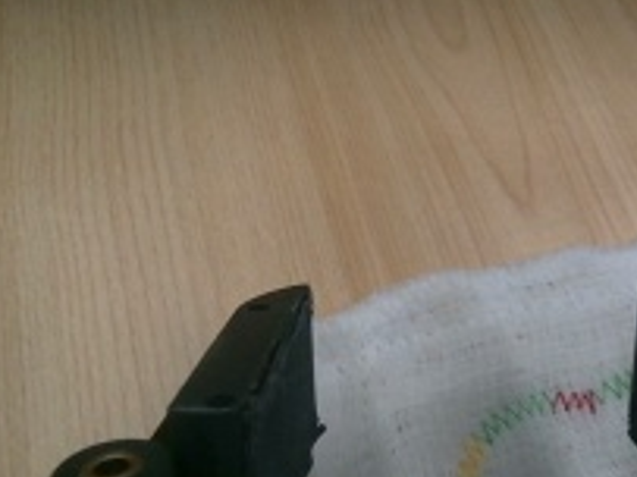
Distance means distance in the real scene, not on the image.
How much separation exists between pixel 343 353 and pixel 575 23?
4.31 inches

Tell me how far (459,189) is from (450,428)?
0.054 metres

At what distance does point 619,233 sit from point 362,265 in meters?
0.056

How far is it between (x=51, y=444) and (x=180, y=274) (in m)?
0.038

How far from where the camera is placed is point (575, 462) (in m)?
0.117

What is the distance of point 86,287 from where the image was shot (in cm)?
14.1

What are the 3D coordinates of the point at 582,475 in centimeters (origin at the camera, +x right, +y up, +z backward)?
(4.7, -4.3, -11.5)

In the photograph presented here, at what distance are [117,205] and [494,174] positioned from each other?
0.081m

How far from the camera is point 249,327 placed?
86mm

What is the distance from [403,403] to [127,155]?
0.081 metres

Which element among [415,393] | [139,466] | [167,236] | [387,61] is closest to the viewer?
[139,466]

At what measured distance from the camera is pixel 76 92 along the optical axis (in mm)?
168

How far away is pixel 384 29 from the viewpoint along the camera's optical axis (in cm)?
17.6

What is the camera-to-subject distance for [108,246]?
146 millimetres

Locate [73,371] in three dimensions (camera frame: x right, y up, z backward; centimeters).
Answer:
(-4.4, -2.5, -13.2)

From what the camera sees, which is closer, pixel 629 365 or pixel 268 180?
pixel 629 365

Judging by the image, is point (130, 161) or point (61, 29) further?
point (61, 29)

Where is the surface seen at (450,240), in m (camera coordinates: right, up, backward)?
(0.028, 0.000, -0.142)

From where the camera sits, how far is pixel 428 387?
0.413 feet

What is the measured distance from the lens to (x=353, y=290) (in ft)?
0.450

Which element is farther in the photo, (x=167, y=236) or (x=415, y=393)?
(x=167, y=236)

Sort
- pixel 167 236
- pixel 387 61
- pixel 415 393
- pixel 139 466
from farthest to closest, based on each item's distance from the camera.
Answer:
1. pixel 387 61
2. pixel 167 236
3. pixel 415 393
4. pixel 139 466

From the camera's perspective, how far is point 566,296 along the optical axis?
5.27 inches
